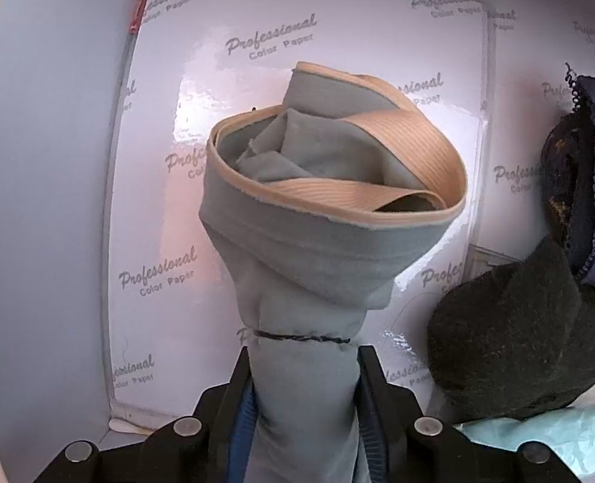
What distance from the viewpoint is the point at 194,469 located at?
5.6 centimetres

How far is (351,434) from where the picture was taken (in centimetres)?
8.7

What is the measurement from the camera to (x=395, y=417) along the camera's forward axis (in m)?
0.07

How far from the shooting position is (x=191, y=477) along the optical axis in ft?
0.17

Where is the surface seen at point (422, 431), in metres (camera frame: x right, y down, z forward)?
(0.024, 0.036, 0.061)

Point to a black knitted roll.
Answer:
(526, 332)

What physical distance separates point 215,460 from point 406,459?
0.113 feet

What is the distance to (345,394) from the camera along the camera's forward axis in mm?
82

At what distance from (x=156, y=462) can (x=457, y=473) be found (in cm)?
5.1

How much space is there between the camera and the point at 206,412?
0.07 m

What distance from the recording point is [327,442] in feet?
0.28

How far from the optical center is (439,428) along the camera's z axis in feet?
0.20

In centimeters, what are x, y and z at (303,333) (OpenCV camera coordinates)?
(0.1, 2.0, 8.0)

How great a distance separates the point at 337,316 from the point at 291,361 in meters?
0.01

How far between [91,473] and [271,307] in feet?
0.17
